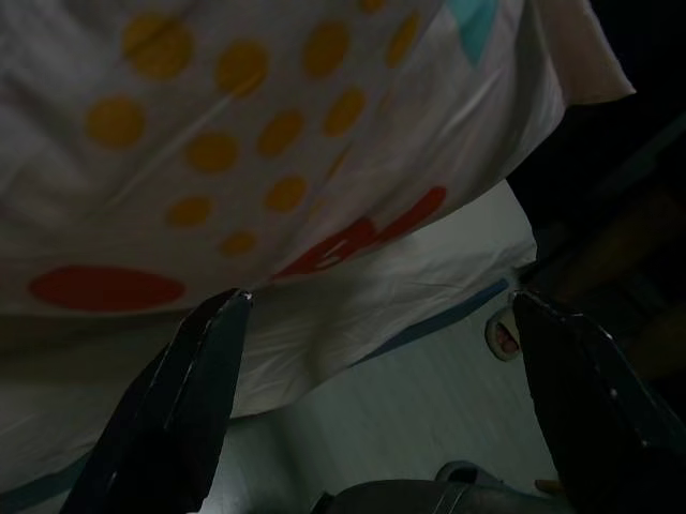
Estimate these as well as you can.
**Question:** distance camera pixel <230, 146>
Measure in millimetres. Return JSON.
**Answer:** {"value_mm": 148}

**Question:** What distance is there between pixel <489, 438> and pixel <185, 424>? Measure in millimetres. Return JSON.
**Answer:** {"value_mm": 966}

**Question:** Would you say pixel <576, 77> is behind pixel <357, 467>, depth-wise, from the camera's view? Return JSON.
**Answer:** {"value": false}

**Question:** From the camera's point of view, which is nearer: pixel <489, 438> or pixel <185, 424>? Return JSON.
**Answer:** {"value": "pixel <185, 424>"}

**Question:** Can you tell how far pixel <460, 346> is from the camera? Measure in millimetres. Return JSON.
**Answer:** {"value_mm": 965}

